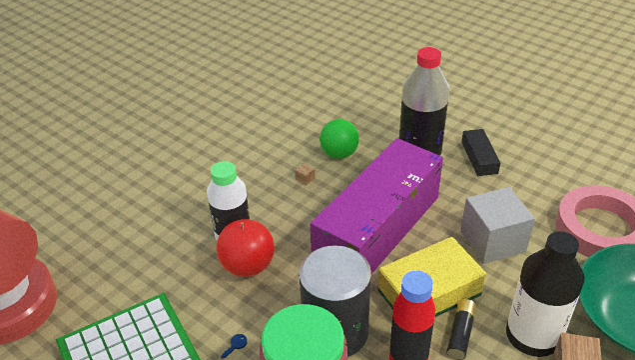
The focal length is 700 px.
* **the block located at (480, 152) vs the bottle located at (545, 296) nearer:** bottle
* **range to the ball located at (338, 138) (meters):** 0.975
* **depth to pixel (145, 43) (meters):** 1.268
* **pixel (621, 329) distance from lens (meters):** 0.776
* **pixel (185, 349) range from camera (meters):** 0.754
